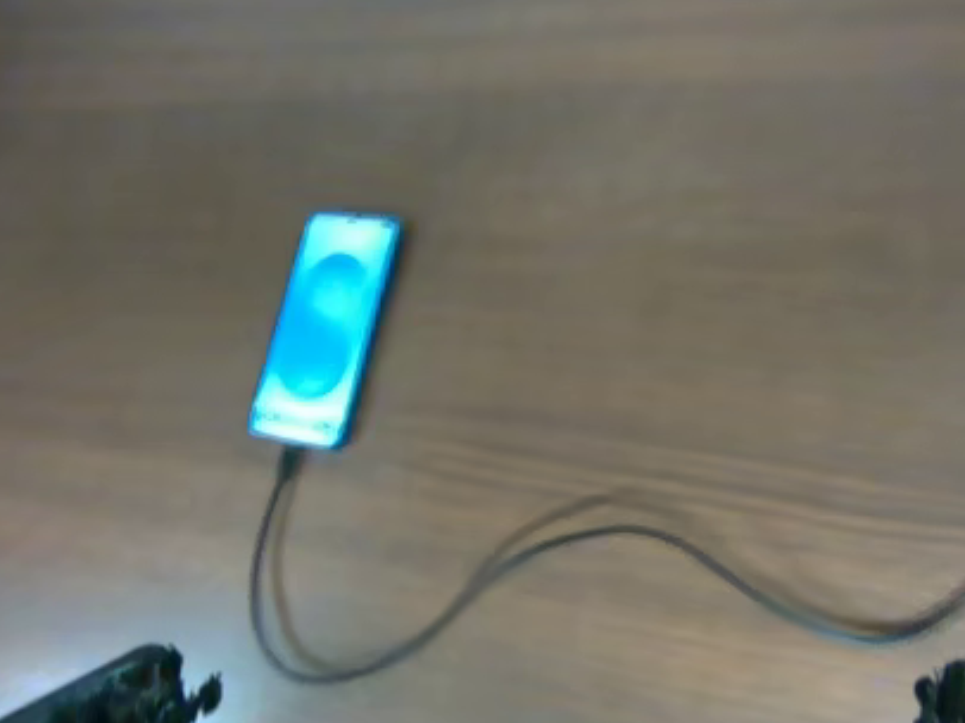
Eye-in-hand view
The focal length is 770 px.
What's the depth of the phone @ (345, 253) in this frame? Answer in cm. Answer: Around 53cm.
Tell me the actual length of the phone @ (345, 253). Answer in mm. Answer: It's 162mm long.
